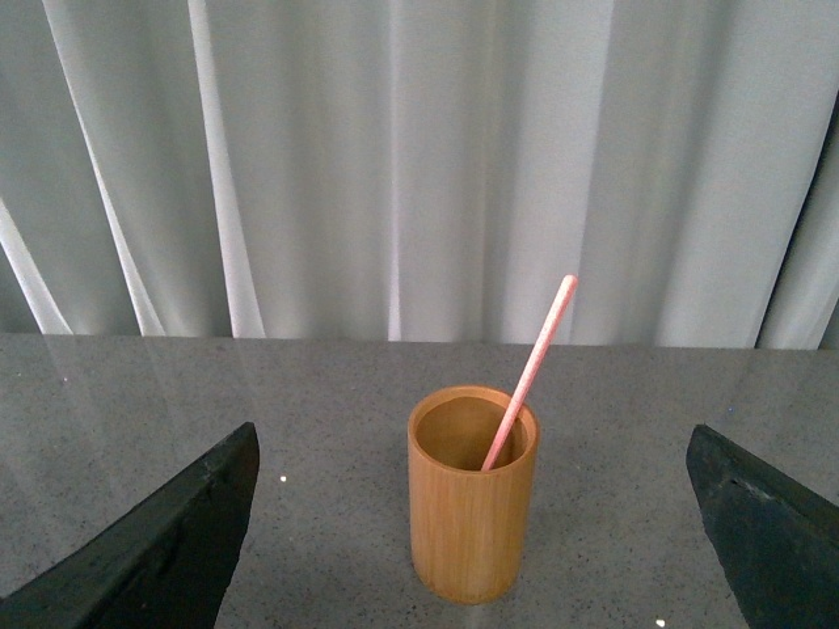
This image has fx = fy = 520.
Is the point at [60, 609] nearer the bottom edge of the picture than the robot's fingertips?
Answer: yes
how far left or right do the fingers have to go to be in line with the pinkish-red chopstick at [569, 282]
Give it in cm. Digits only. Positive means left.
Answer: -7.9
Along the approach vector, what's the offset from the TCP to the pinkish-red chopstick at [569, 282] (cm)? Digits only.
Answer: 20.1
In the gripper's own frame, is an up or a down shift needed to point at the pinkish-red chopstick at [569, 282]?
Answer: down
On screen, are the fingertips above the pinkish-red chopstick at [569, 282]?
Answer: no
